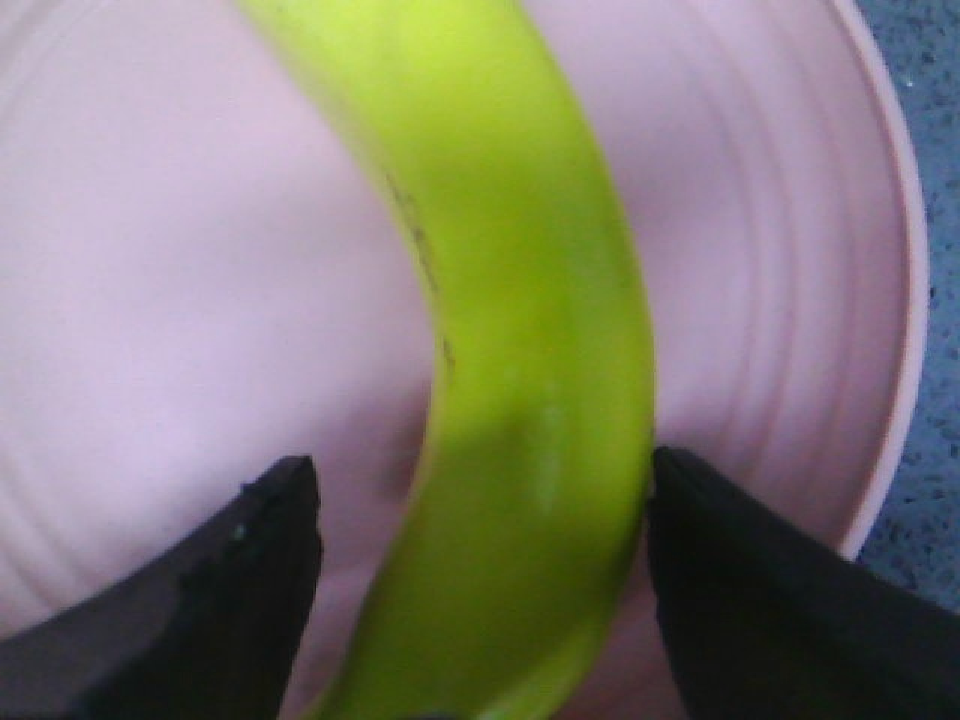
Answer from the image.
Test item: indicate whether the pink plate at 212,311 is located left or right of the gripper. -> Should be left.
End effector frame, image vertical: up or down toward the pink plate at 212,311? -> Direction: up.
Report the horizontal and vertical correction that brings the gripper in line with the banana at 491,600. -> I'd say 0.002 metres right and 0.002 metres down.
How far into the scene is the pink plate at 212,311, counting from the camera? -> 0.144 metres or so.
